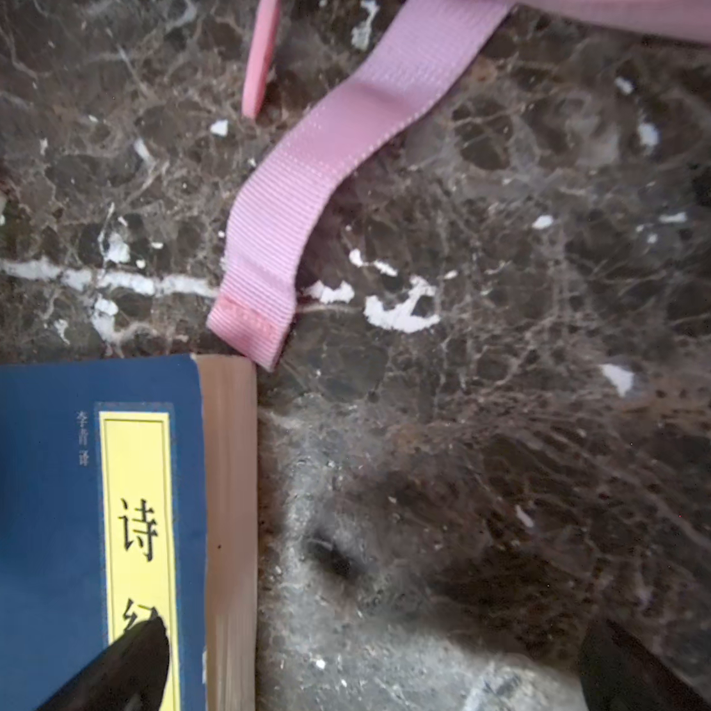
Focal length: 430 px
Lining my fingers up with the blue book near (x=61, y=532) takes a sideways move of 9.9 centimeters left.
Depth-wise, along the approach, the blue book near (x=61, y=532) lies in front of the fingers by 4.6 centimeters.
